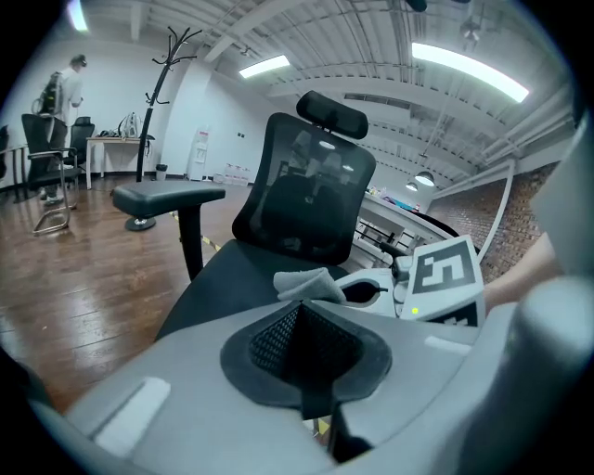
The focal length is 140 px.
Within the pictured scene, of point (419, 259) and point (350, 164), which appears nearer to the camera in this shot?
point (419, 259)

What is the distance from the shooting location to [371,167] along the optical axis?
580 mm

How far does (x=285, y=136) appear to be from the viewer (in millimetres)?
502

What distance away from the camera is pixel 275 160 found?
492mm

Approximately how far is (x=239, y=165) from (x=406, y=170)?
18.471ft

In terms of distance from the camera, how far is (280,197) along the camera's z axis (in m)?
0.50

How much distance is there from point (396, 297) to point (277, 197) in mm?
461

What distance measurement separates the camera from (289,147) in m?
0.51

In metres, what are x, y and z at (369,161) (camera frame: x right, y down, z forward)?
(0.341, -0.342, 0.579)

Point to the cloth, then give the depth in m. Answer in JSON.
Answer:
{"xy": [311, 280], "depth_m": 0.171}

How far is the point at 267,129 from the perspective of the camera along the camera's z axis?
485 mm

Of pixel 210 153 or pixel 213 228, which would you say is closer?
pixel 213 228

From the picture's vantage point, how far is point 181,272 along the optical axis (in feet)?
2.38

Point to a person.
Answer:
(69,89)

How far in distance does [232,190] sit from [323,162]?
303.4 cm

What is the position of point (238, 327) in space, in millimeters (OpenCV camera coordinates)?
(-34, 53, 66)

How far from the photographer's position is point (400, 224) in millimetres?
577

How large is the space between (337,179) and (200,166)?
135.90 inches

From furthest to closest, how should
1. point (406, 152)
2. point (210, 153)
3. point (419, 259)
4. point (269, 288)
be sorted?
1. point (406, 152)
2. point (210, 153)
3. point (269, 288)
4. point (419, 259)
